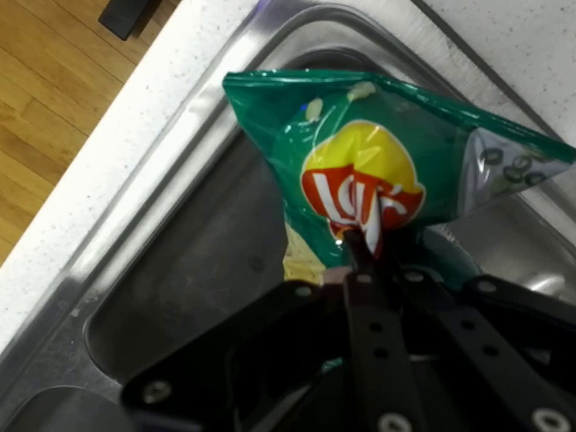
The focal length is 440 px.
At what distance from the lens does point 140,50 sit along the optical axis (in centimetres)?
110.2

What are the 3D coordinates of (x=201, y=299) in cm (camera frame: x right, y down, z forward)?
(-10.2, 9.8, 52.0)

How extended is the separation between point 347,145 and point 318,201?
23 mm

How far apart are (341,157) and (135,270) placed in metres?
0.39

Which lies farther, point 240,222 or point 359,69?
point 240,222

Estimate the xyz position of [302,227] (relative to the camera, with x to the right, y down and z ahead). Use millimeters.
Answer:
(5, 5, 171)

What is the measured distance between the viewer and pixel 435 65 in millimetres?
312

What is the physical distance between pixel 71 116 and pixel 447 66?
1.10 m

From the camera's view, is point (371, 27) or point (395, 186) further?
point (371, 27)

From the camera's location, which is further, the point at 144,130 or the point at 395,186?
the point at 144,130

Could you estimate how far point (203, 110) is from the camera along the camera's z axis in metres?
0.32

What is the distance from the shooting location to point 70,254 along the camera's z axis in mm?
355

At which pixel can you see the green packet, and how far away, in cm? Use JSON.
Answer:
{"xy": [383, 150], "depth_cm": 13.9}

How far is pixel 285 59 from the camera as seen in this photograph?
1.018ft

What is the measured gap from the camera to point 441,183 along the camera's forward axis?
0.14 metres

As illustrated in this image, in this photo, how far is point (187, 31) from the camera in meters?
0.30

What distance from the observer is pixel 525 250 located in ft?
1.60

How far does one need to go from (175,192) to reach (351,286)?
0.25 metres
